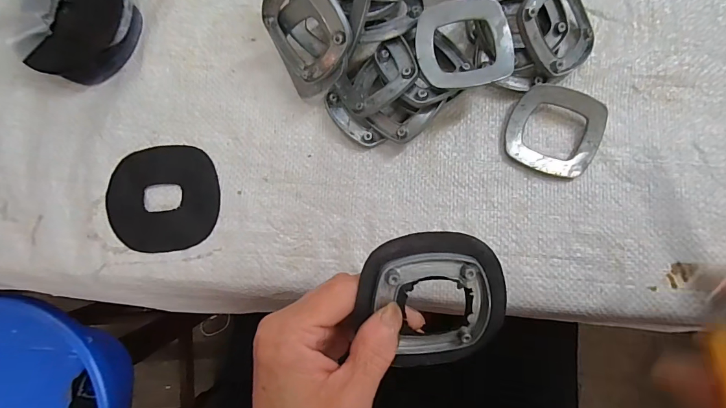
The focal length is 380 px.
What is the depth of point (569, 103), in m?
0.251
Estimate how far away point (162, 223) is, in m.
0.275
